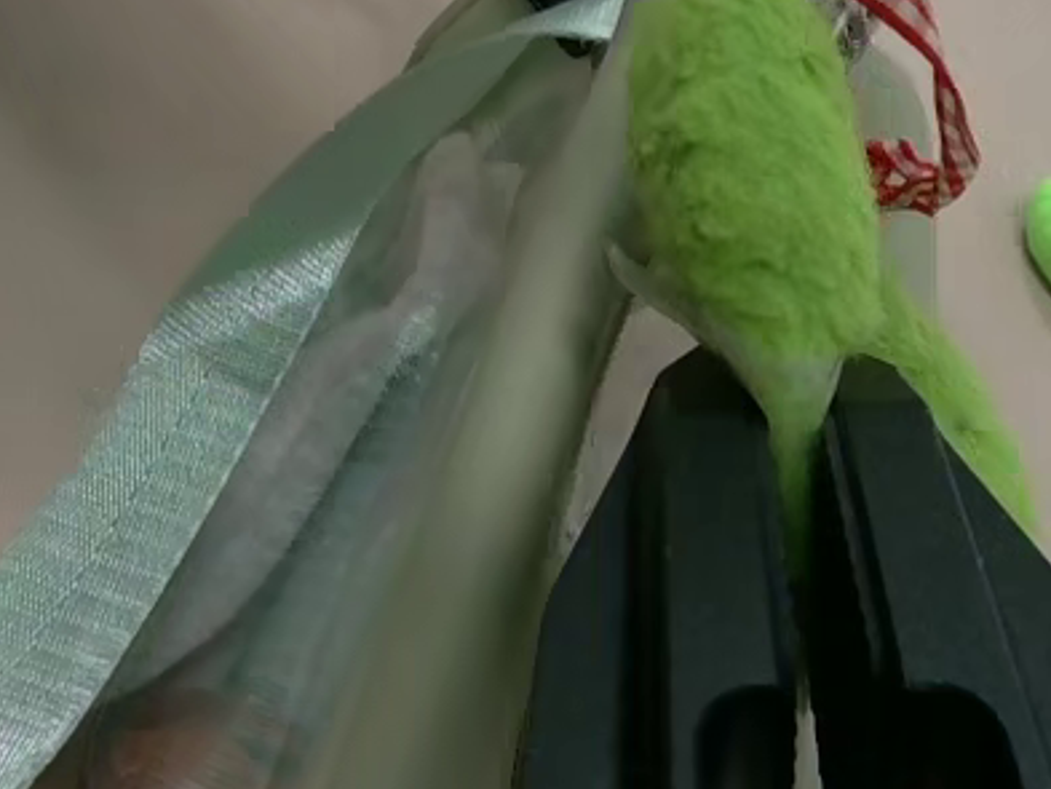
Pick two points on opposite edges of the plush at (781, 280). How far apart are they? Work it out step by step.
Actual size ~ 1.8 cm
Edge pixels: (685, 323), (881, 237)
Size in pixels = sqrt((881 - 685)**2 + (323 - 237)**2) = 214 px
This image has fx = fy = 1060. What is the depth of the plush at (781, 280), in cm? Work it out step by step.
Depth = focal length * actual size / size in pixels = 1060 * 1.8 / 214 = 8.9 cm
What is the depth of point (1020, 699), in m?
0.060
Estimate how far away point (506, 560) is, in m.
0.089
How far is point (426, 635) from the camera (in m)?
0.086
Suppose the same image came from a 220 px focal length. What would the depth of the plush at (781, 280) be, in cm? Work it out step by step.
Depth = focal length * actual size / size in pixels = 220 * 1.8 / 214 = 1.9 cm
